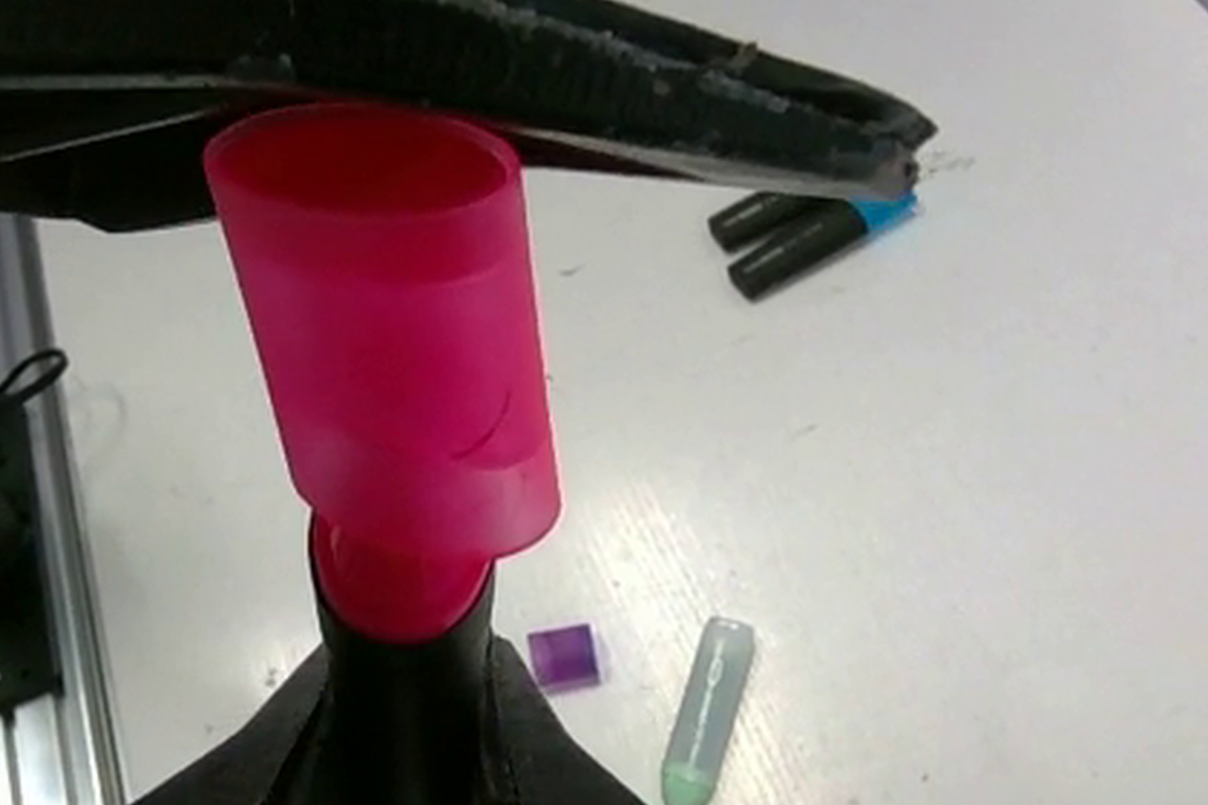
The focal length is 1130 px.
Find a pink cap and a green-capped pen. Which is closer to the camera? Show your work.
Pink cap: pixel (372, 219), depth ≈ 8.0 cm
Green-capped pen: pixel (726, 656), depth ≈ 51.8 cm
Depths: 8.0 < 51.8
Closer to the camera: pink cap
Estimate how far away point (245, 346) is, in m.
0.68
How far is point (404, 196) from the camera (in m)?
0.08
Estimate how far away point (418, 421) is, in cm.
9.0
